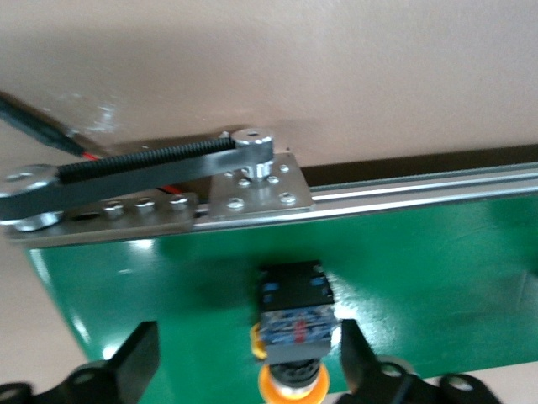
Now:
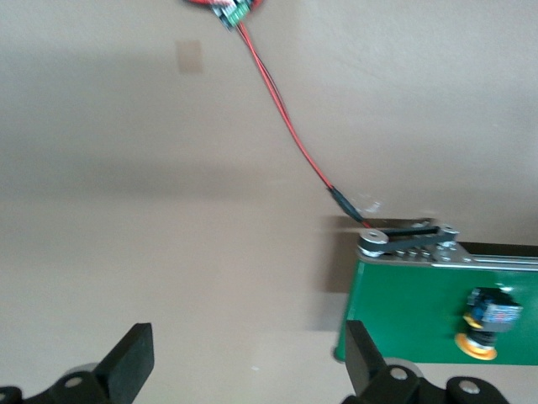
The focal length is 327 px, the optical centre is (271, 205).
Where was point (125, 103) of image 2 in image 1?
out of view
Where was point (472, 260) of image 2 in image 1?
[302, 200]
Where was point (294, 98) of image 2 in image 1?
out of view
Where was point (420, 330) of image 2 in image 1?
[244, 354]
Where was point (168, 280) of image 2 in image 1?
out of view
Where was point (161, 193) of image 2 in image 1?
out of view
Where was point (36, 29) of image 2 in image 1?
out of view
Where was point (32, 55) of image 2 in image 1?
out of view
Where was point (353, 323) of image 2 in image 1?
on the gripper
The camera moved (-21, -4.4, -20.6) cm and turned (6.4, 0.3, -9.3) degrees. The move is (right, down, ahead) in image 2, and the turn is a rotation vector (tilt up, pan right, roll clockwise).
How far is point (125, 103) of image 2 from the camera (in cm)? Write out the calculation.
Same point in image 1: out of view, so can't triangulate
Depth by eye ~ 32.5 cm
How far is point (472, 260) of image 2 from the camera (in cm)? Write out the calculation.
Same point in image 1: (302, 200)
Lens distortion: small
Corrected for the turn = (302, 200) rotated by (-6.4, -0.3, 9.3) degrees = (298, 241)
Parallax in x = 298 - 472 = -174 px
Pixels from centre = 298 - 271 = 27 px
Depth = (focal length * move right - pixels from centre * move ahead) / parallax = (327 * (-21) - 27 * (-20.6)) / (-174) = (-6867 - (-556.2)) / (-174) = -6310.8 / (-174) = 36.3 cm
